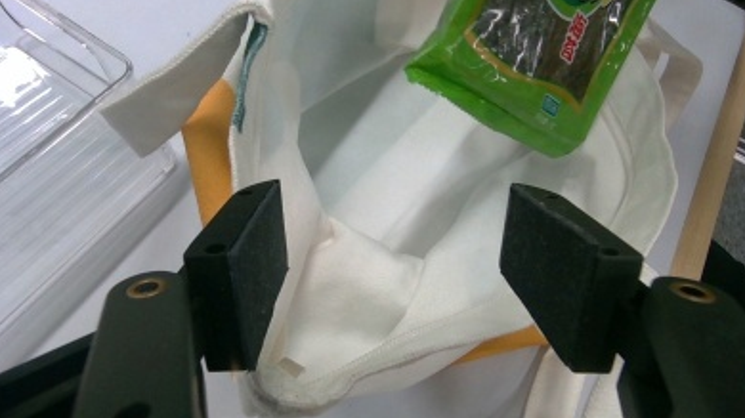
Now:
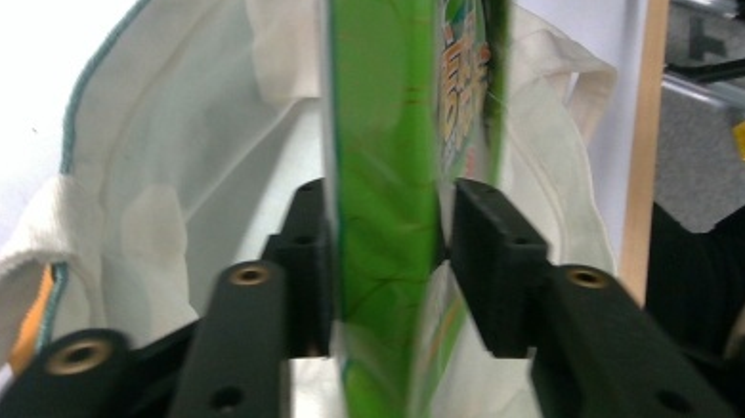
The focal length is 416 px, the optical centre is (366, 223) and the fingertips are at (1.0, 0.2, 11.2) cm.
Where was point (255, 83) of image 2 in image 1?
[373, 24]
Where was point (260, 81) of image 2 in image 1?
[378, 24]
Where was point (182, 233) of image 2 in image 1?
[298, 113]
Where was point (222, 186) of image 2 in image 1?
[329, 100]
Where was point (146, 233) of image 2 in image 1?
[280, 90]
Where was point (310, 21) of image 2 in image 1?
out of view
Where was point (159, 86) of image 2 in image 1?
out of view
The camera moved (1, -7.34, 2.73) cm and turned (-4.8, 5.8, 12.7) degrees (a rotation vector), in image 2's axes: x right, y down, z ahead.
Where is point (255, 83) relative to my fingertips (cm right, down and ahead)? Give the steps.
In image 1: (373, 24)
Lens distortion: small
With the camera's turn undone = (373, 24) rotated by (4.8, -5.8, -12.7) degrees = (280, -14)
Disparity in y = -14 - 83 = -97 px
Pixels from centre = -14 - 223 = -237 px
Depth = (focal length · move down - pixels from centre · move ahead) / disparity = (416 · (-7.34) - (-237) · 2.73) / (-97) = (-3053.44 - (-647.01)) / (-97) = -2406.43 / (-97) = 24.8 cm
Right of the camera = (x - centre x) · depth / focal length = (255 - 366) · 24.8 / 416 = -6.6 cm
Down from the camera = (y - centre y) · depth / focal length = (83 - 223) · 24.8 / 416 = -8.3 cm
Offset = (right, down, depth) - fingertips = (-6.6, -8.3, 24.8) - (1.0, 0.2, 11.2) = (-7.6, -8.5, 13.6) cm
Between the fingers? no
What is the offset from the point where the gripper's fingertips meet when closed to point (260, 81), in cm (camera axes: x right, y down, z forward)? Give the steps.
In image 1: (378, 24)
Lens distortion: small
With the camera's turn undone = (378, 24) rotated by (4.8, -5.8, -12.7) degrees = (285, -15)
Disparity in y = -15 - 81 = -96 px
Pixels from centre = -15 - 223 = -238 px
Depth = (focal length · move down - pixels from centre · move ahead) / disparity = (416 · (-7.34) - (-238) · 2.73) / (-96) = (-3053.44 - (-649.74)) / (-96) = -2403.7 / (-96) = 25.0 cm
Right of the camera = (x - centre x) · depth / focal length = (260 - 366) · 25.0 / 416 = -6.4 cm
Down from the camera = (y - centre y) · depth / focal length = (81 - 223) · 25.0 / 416 = -8.5 cm
Offset = (right, down, depth) - fingertips = (-6.4, -8.5, 25.0) - (1.0, 0.2, 11.2) = (-7.4, -8.7, 13.8) cm
Between the fingers? no
